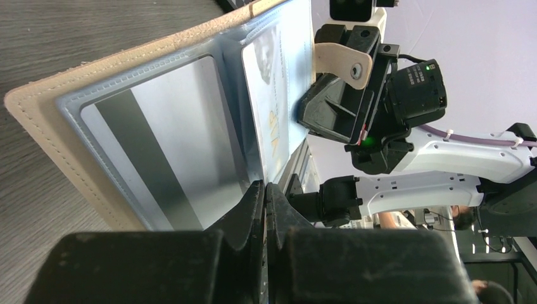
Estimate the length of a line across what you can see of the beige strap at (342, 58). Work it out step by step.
True span ≈ 1.9 cm
Edge pixels: (336, 76), (347, 47)
Span in pixels = √((347 - 336)² + (76 - 47)²) = 31 px
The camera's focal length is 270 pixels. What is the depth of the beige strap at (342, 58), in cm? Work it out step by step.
Depth = focal length × true span / span in pixels = 270 × 1.9 / 31 = 16.5 cm
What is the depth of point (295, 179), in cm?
64.7
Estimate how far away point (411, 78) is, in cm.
29.3
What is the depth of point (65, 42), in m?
0.21
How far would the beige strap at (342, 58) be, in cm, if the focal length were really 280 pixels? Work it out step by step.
Depth = focal length × true span / span in pixels = 280 × 1.9 / 31 = 17.2 cm
